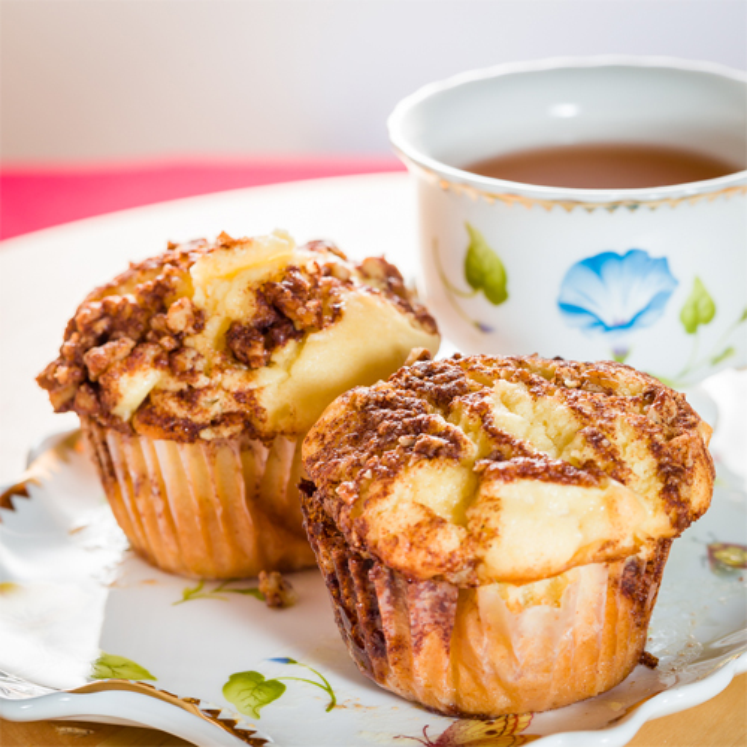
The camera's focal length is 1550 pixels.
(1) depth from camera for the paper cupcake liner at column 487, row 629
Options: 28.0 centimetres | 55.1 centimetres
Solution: 28.0 centimetres
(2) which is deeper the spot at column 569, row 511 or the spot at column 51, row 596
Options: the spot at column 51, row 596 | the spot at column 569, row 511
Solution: the spot at column 51, row 596
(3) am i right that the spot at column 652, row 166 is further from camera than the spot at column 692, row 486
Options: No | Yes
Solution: Yes
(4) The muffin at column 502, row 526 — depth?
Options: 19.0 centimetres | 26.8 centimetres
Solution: 26.8 centimetres
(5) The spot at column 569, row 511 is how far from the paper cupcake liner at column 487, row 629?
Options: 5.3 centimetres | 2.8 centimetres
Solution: 2.8 centimetres
